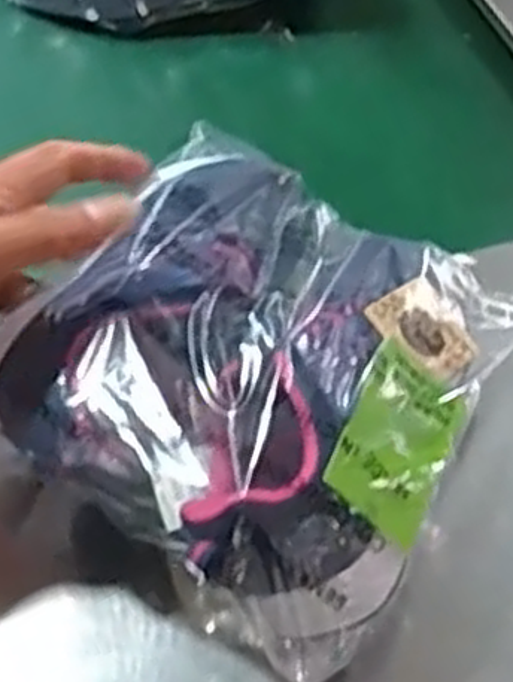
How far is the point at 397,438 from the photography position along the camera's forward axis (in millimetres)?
419

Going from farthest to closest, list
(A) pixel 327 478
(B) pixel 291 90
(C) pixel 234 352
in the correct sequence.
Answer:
(B) pixel 291 90 > (C) pixel 234 352 > (A) pixel 327 478

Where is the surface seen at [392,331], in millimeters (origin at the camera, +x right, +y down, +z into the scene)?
(58, -4, 446)

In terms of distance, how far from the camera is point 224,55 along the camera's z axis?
77.2cm

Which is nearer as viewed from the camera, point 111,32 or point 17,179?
point 17,179

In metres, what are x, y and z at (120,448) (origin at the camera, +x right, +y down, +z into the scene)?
(-0.051, 0.041, 0.408)

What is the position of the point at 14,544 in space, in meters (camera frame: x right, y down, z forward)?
(-0.110, 0.094, 0.501)

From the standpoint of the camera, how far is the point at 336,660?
403 mm

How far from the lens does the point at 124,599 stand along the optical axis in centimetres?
45.3

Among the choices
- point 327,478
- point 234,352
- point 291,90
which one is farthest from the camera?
point 291,90

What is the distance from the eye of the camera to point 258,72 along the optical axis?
30.12 inches

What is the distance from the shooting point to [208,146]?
1.778 ft

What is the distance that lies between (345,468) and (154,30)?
47.6cm

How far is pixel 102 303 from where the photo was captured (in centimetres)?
45.1

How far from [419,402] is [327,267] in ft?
0.24

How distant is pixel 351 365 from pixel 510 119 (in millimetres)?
351

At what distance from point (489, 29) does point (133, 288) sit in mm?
424

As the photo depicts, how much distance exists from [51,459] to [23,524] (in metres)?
0.09

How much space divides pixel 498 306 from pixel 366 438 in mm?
126

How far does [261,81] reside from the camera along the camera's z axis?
0.76 meters

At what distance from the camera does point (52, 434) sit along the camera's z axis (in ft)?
1.38

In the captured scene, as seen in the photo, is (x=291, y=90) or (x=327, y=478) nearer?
(x=327, y=478)
